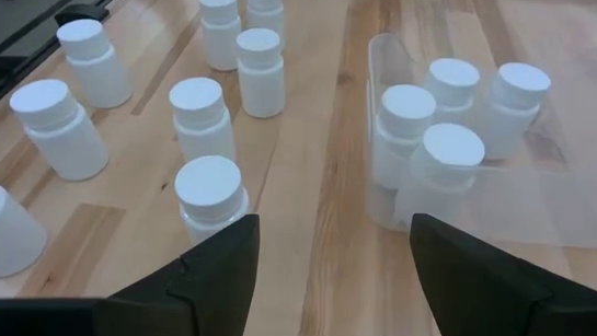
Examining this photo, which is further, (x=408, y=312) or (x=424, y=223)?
(x=408, y=312)

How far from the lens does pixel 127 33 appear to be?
429 millimetres

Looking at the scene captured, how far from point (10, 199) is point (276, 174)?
17.3 cm

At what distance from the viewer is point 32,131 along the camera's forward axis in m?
0.242

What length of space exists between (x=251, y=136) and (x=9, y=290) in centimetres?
19.8

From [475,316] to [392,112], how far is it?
16.8 cm

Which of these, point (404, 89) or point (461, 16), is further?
point (461, 16)

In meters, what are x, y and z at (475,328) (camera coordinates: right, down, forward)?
(0.037, 0.033, 0.073)

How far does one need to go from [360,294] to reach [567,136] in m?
0.255

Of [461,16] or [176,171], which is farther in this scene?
[461,16]

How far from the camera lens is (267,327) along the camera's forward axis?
211mm

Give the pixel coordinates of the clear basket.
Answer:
(389, 55)

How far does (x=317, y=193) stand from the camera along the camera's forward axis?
277 millimetres

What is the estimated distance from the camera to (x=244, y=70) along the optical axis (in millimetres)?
297

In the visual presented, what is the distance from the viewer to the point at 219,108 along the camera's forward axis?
247mm

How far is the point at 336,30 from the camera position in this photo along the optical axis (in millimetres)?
442

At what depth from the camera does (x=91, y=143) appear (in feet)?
0.887

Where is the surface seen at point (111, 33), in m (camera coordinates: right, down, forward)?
(-0.225, -0.162, 0.428)
